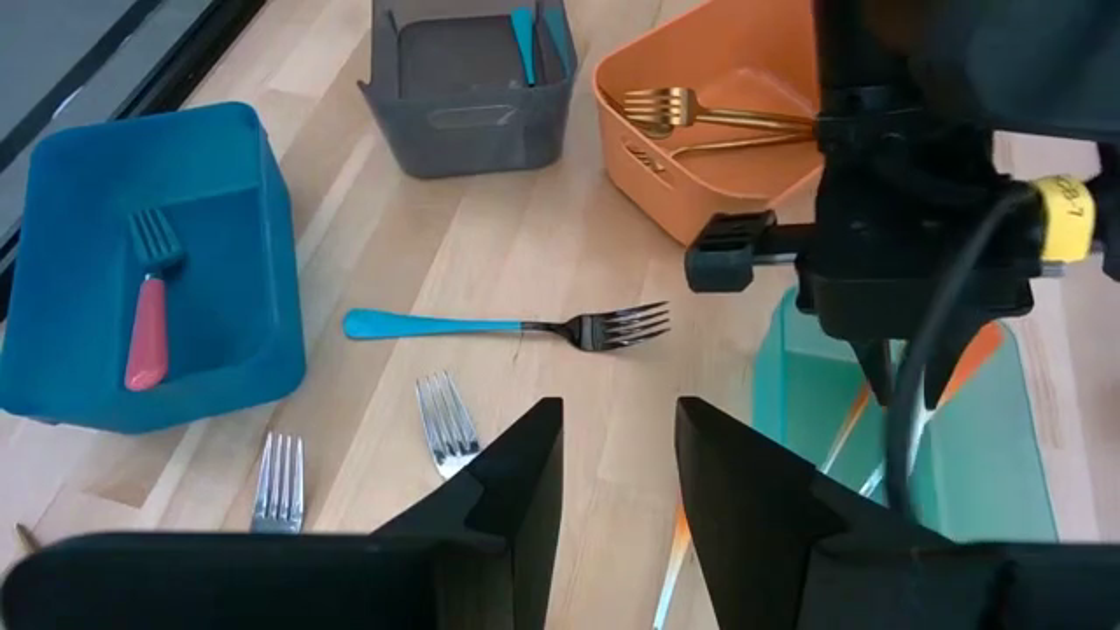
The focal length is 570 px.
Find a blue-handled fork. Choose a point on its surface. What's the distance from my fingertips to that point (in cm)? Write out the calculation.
Where the fingertips would meet: at (617, 419), depth ≈ 11.0 cm
Blue-handled fork: at (508, 328), depth ≈ 35.7 cm
Forward = object depth - fingertip depth = 35.7 - 11.0 = 24.7 cm
Right of the fingertips ≈ -4.6 cm
Down from the fingertips ≈ -1.4 cm
Distance = sqrt(forward^2 + right^2 + down^2) = sqrt(24.7^2 + (-4.6)^2 + (-1.4)^2) = 25.2 cm
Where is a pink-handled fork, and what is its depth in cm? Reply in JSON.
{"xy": [147, 315], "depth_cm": 29.9}
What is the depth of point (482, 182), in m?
0.414
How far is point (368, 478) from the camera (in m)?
0.317
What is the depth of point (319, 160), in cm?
41.9
